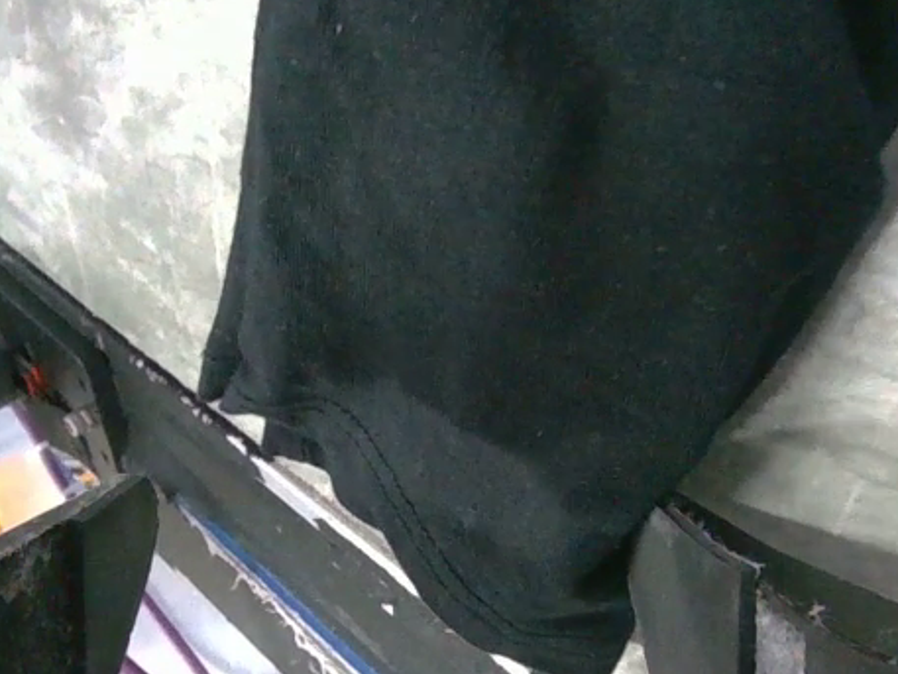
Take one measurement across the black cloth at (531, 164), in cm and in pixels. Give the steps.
Actual size ≈ 9.0 cm
Edge pixels: (260, 17), (806, 314)
Size in the image = sqrt((806 - 260)^2 + (314 - 17)^2) = 622 px
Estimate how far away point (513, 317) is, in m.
0.13
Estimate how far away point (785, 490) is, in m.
0.13
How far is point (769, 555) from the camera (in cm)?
13.0
